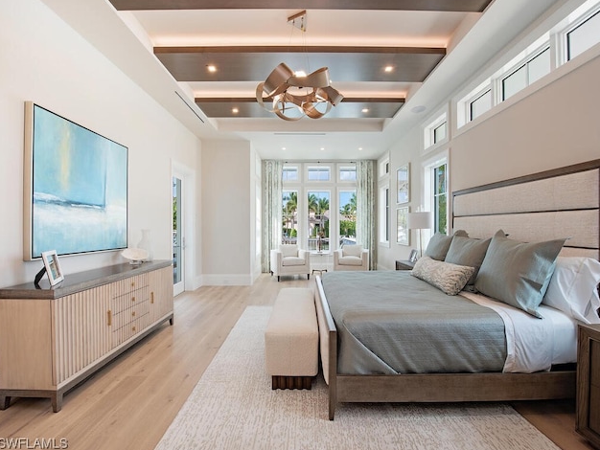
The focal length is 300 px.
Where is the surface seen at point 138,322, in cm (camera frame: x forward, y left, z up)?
(290, 159, -96)

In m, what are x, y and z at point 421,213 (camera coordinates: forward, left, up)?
(4.25, -1.75, 0.17)

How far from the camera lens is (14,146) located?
211cm

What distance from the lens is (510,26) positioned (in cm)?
262

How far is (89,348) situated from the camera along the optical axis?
2.22m

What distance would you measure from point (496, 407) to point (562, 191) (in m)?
1.66

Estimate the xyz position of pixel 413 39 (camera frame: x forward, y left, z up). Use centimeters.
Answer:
(316, -121, 198)

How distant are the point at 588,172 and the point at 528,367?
1.39m

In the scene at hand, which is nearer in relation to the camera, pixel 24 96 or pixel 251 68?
pixel 24 96

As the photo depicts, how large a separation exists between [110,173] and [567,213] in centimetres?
411

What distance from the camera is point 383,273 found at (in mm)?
3547

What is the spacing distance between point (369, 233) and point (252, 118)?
4.20 metres

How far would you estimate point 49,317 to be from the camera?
1.93 metres

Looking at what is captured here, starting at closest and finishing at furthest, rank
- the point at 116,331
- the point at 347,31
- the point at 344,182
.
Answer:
the point at 116,331
the point at 347,31
the point at 344,182

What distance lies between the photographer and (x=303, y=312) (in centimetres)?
256

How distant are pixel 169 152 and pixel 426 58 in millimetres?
3761

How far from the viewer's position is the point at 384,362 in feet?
6.02

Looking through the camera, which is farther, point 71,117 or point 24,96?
point 71,117

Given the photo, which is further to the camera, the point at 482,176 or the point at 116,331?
the point at 482,176

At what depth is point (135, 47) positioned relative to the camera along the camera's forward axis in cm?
293

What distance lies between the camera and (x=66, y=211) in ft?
8.21

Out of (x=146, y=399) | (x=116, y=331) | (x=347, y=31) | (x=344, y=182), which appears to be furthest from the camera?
(x=344, y=182)

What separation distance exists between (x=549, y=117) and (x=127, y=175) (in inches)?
166
